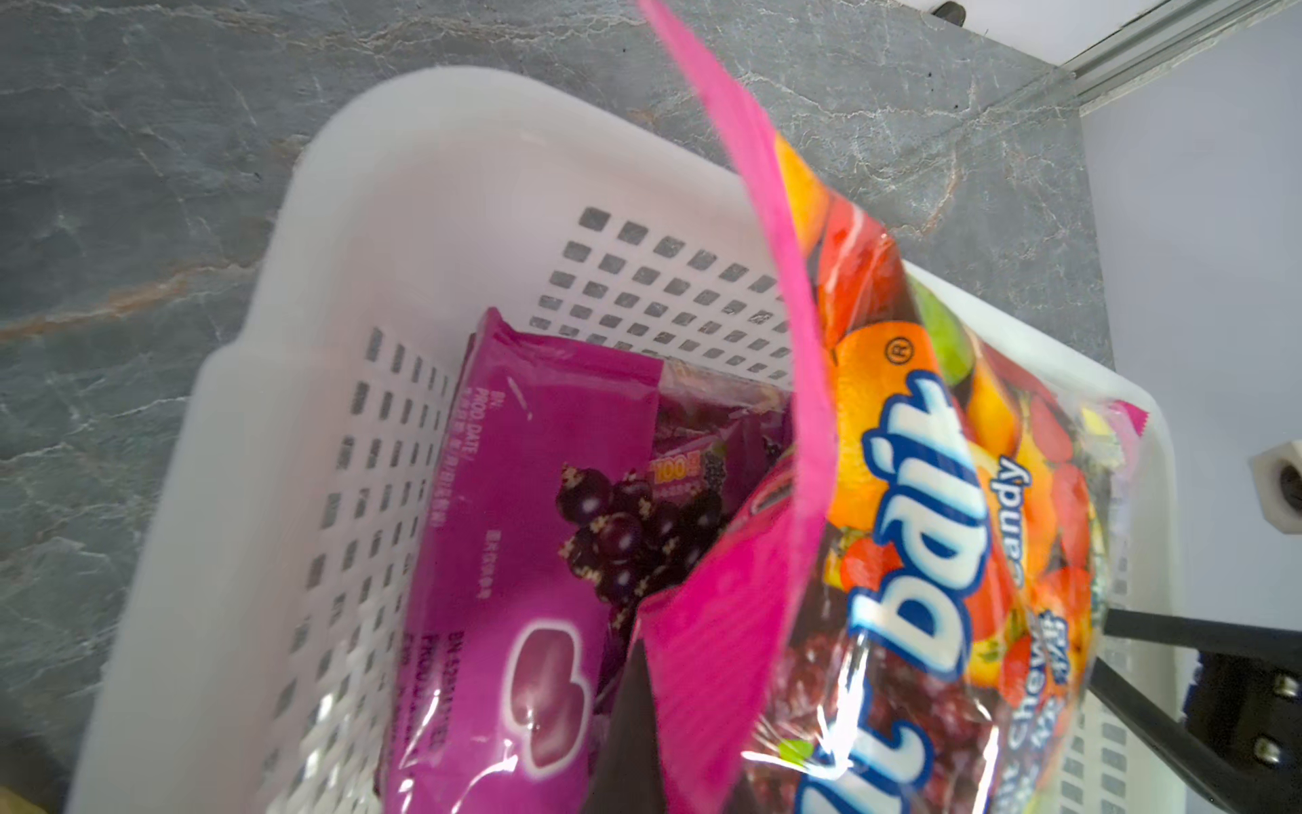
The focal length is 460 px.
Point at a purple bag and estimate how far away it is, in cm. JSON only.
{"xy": [553, 414], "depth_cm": 11.9}
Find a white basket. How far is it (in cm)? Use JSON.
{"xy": [477, 193], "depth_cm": 10.1}
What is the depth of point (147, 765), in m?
0.064
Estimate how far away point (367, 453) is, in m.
0.101
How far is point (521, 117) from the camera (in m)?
0.093
